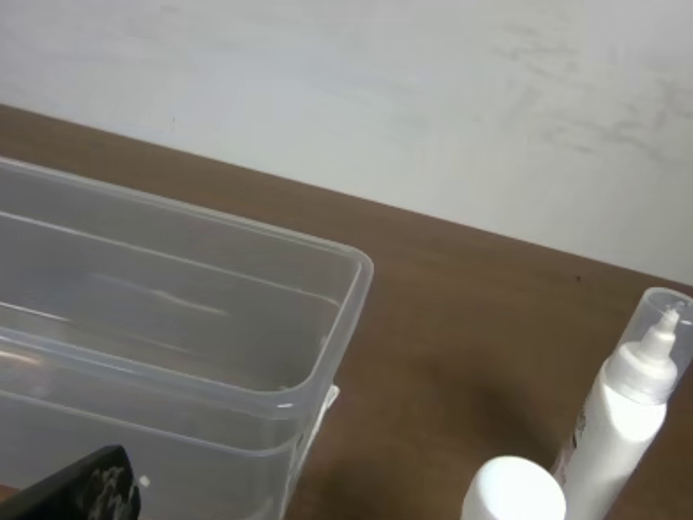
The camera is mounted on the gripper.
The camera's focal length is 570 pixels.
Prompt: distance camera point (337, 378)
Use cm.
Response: About 37.3 cm

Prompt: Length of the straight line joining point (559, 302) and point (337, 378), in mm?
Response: About 242 mm

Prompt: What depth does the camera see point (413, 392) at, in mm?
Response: About 371 mm

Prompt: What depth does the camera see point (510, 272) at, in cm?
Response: About 53.7 cm

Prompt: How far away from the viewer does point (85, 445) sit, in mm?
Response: About 243 mm

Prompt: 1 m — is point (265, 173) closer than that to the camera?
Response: Yes

